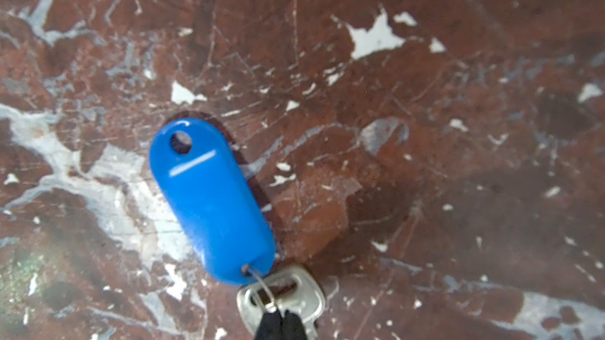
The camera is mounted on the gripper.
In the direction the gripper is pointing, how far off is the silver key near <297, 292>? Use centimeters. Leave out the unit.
1.2
